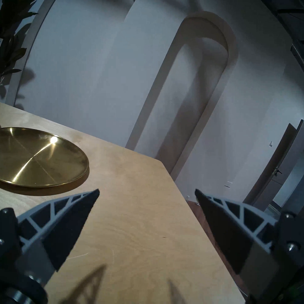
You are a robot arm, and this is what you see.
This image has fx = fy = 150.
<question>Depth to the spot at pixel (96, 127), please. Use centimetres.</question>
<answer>Roughly 148.0 cm from the viewpoint.</answer>
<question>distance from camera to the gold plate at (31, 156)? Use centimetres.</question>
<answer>It's 27.0 cm away.</answer>
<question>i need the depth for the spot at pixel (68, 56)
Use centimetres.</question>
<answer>That's 133.6 cm.</answer>
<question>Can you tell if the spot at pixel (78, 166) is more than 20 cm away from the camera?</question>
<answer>yes</answer>
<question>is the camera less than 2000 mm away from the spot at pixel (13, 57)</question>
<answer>yes</answer>
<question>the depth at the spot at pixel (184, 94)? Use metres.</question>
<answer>1.799 m, roughly.</answer>
